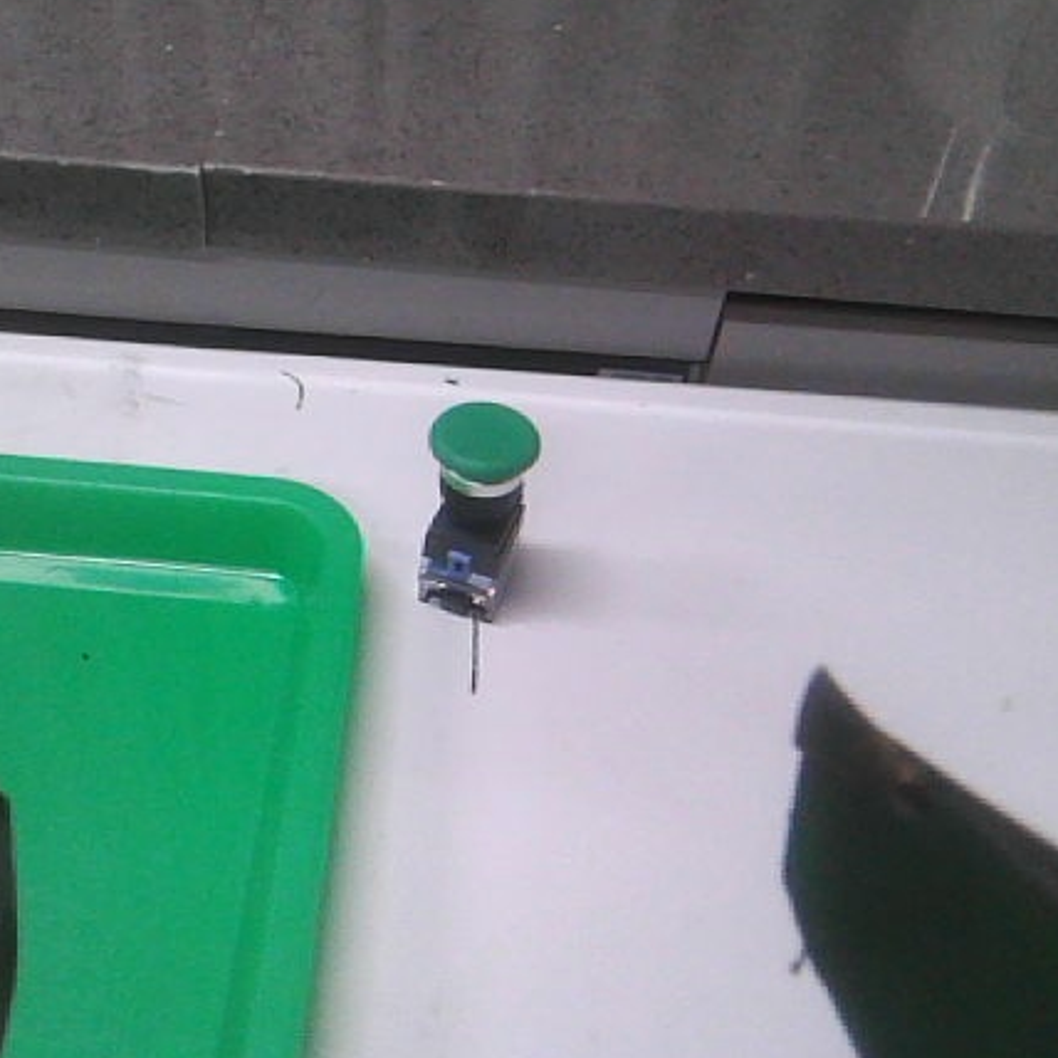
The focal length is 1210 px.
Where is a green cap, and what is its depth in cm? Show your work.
Position in the image: (485, 441)
Opposite edges: (431, 443), (540, 443)
Apparent size = 540 - 431 = 109 px
Real size ≈ 3.7 cm
Distance = focal length * real size / apparent size = 1210 * 3.7 / 109 = 41.1 cm
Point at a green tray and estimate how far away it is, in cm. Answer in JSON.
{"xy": [129, 639], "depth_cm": 43.3}
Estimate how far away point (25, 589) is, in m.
0.450
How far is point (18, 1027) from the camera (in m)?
0.330
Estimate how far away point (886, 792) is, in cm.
9.6
